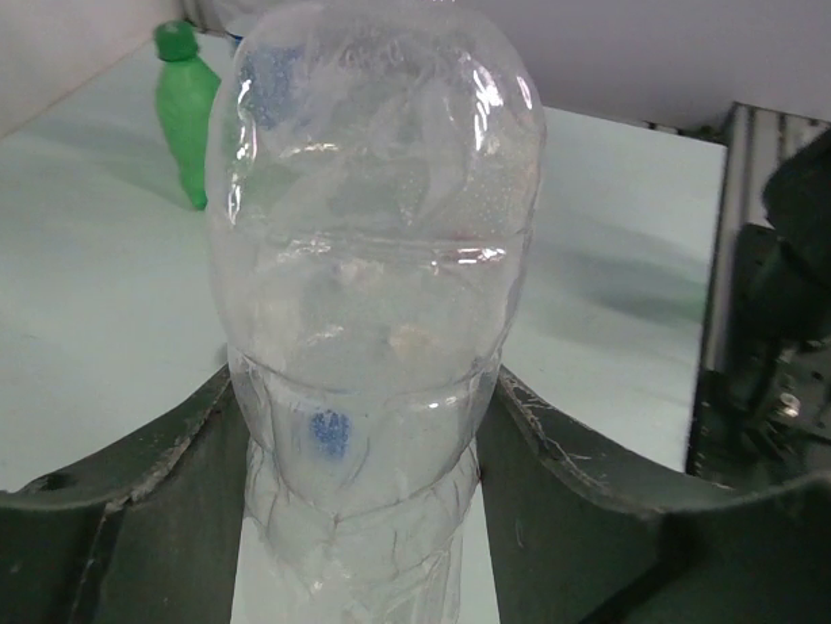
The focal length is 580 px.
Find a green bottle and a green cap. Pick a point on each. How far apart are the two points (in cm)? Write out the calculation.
Green bottle: pixel (187, 85), depth ≈ 44.3 cm
Green cap: pixel (175, 38), depth ≈ 42.3 cm
Difference across the image ≈ 2.8 cm
Depth difference = 44.3 - 42.3 = 2.0 cm
Straight-line distance = √(difference across the image² + depth difference²) = √(2.8² + 2.0²) = 3.4 cm
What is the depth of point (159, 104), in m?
0.460
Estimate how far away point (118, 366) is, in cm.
42.5
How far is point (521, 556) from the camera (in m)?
0.101
